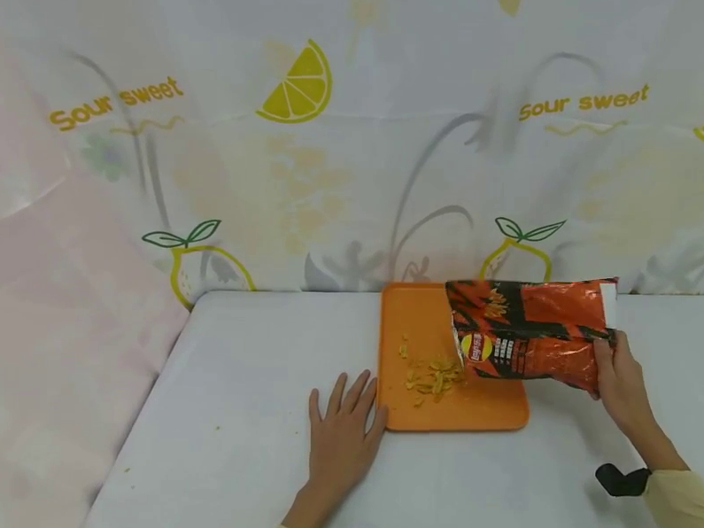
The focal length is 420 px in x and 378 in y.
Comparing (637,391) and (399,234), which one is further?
(399,234)

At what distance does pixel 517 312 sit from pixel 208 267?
1.687ft

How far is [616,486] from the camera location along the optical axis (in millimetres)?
416

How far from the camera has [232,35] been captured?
0.466m

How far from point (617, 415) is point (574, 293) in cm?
16.1

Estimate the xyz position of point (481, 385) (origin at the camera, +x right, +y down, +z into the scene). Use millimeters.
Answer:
(186, 196, 583)

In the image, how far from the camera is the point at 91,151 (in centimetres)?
56.3

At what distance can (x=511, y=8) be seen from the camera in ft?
1.377

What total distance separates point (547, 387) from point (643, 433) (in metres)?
0.165

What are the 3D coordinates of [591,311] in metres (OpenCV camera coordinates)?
(0.297, 0.067, 0.480)

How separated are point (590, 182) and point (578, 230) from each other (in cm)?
9.9

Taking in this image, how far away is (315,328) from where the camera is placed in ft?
2.306

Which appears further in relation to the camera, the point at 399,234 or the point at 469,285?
the point at 399,234

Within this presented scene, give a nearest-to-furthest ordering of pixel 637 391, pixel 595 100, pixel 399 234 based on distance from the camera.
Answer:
pixel 637 391
pixel 595 100
pixel 399 234

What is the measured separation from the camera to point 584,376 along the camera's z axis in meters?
0.483

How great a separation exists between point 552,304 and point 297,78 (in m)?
0.440

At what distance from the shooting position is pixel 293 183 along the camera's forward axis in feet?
2.043

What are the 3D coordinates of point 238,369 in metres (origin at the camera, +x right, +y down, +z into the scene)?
(-0.162, 0.172, 0.653)

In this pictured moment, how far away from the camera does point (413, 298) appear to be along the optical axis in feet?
2.384

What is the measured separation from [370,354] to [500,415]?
0.214m

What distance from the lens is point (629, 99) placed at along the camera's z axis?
0.464 m

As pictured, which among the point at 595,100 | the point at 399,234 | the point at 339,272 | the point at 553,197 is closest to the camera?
the point at 595,100

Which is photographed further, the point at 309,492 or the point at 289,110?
the point at 289,110
